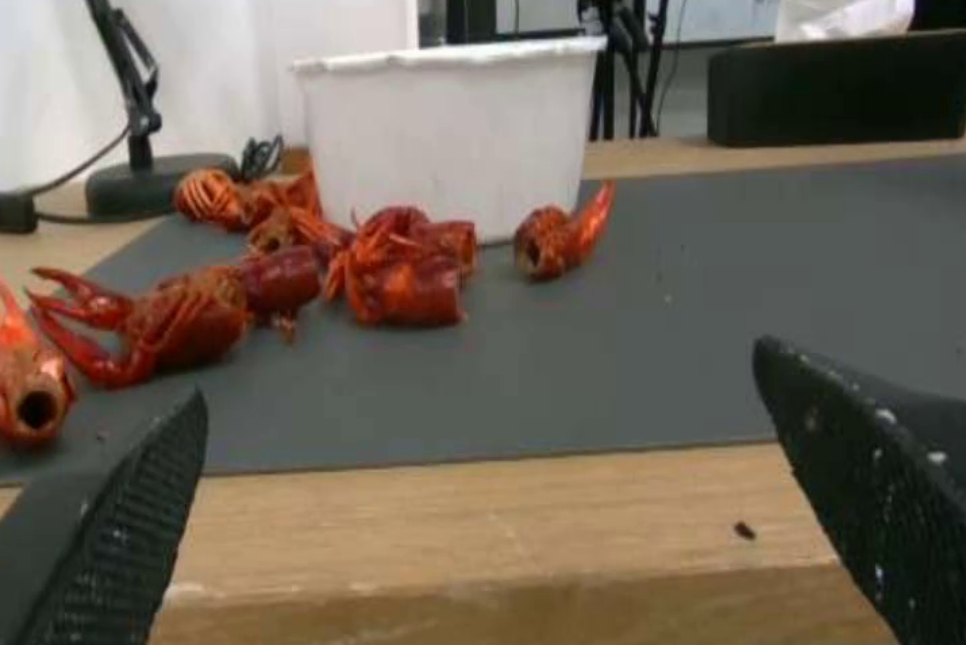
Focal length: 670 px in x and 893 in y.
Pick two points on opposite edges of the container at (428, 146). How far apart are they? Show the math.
Physical size ≈ 17.7 cm
Edge pixels: (313, 155), (586, 136)
Size in pixels = √((586 - 313)² + (155 - 136)²) = 274 px
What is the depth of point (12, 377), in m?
0.220
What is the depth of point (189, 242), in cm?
48.4
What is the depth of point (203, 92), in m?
0.771
